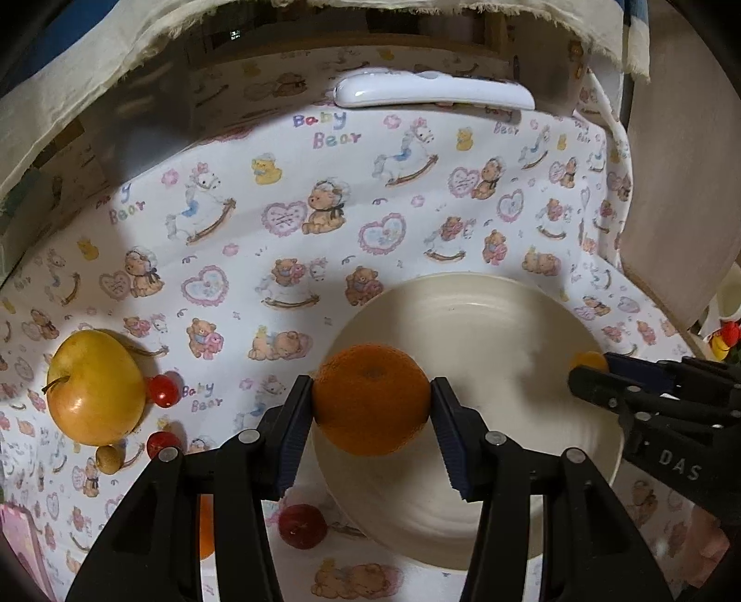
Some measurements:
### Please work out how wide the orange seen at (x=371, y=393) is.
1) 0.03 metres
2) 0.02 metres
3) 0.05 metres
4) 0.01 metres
3

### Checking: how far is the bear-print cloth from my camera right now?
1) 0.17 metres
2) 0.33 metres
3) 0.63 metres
1

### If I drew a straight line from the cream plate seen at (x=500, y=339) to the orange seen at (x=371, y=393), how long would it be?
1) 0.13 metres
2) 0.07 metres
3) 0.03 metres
1

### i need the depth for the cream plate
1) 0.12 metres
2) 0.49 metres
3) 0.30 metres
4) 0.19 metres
4

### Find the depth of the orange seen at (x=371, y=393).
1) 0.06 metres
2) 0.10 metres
2

